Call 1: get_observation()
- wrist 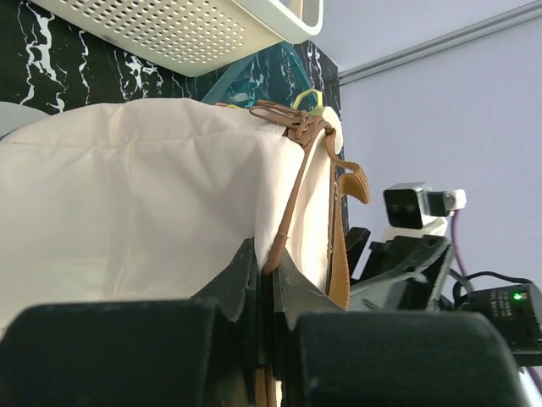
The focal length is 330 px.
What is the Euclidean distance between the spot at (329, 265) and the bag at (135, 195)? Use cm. 11.5
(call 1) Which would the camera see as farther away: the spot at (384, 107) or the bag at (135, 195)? spot at (384, 107)
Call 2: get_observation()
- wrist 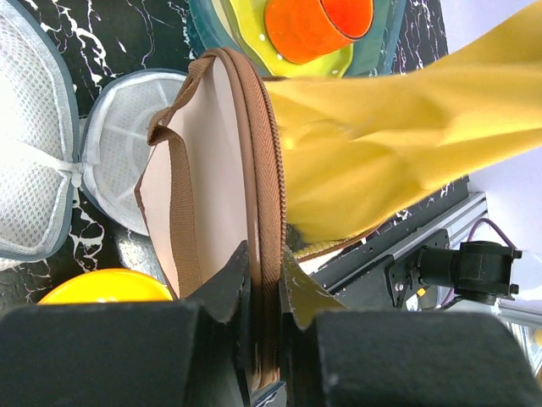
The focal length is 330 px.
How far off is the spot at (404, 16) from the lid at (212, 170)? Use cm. 60.0
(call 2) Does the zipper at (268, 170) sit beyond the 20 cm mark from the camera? No
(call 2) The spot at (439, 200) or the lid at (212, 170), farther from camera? spot at (439, 200)
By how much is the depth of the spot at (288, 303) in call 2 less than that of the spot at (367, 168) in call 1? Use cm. 81.5
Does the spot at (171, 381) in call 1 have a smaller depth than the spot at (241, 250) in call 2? Yes
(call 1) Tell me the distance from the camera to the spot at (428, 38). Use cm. 81.1
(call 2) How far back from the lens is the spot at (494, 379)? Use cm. 3.0
